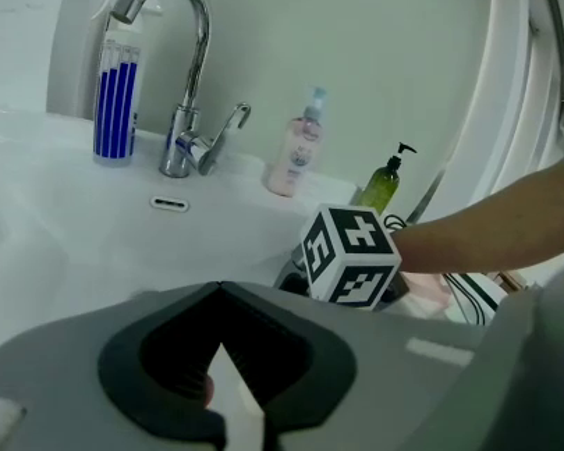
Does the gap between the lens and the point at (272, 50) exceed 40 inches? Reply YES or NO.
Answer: NO
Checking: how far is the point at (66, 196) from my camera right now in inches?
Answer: around 7.1 inches
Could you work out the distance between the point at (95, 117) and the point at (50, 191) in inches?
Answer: around 4.8 inches
